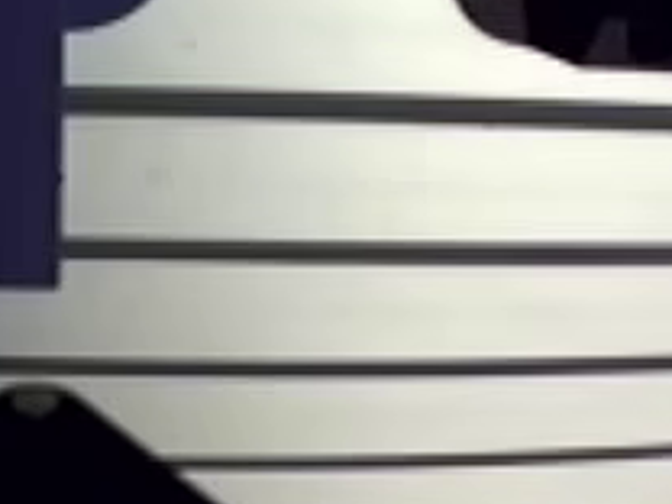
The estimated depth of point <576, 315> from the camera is 366 millimetres.
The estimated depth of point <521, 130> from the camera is 309 millimetres.
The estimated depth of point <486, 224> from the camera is 331 millimetres.
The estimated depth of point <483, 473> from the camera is 424 millimetres.
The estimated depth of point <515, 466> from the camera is 425 millimetres.
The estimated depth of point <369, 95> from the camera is 299 millimetres.
